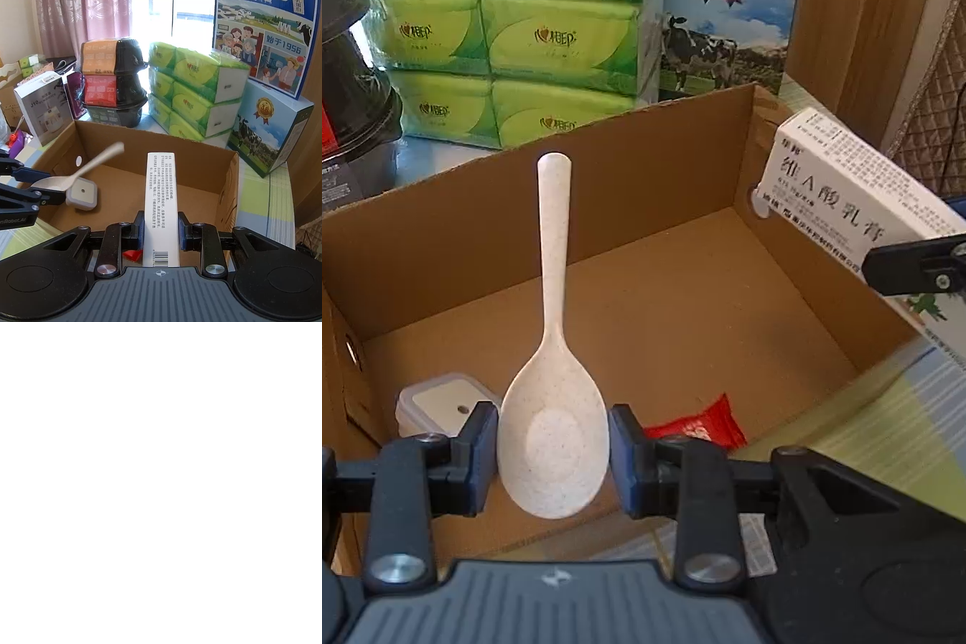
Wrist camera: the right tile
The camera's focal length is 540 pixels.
[request] what depth is the cardboard box at pixel (638, 288) at
Use cm. Reply in plain English.
[reply] The depth of the cardboard box at pixel (638, 288) is 41.1 cm.
[request] what is distance of the spot at pixel (940, 434) to the camera
Use cm. Reply in plain English.
[reply] The distance from the camera to the spot at pixel (940, 434) is 35.9 cm.
[request] What's the z-distance of the spot at pixel (338, 416) from the camera? Use cm. Reply in plain English.
[reply] The distance between the lens and the spot at pixel (338, 416) is 23.6 cm.
[request] I'm wondering how far the spot at pixel (655, 58) is from the cardboard box at pixel (638, 288). Use cm. Reply in plain English.
[reply] The vector from the cardboard box at pixel (638, 288) to the spot at pixel (655, 58) has a length of 21.3 cm.
